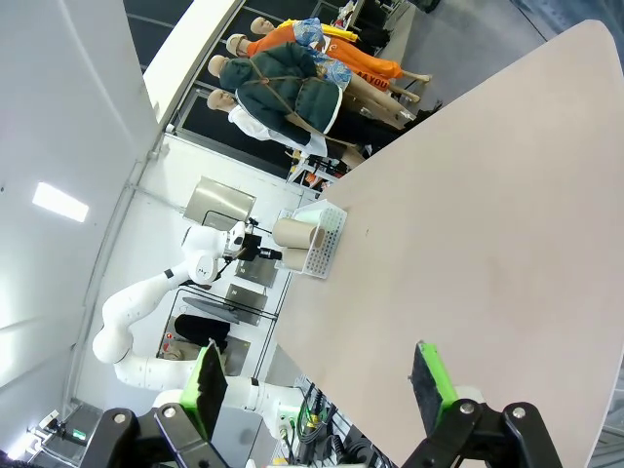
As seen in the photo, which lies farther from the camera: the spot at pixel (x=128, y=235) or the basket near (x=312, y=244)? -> Looks like the spot at pixel (x=128, y=235).
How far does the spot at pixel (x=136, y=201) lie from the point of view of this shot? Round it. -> Depth: 4.1m.
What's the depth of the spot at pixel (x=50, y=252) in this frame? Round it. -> Roughly 2.4m from the viewpoint.
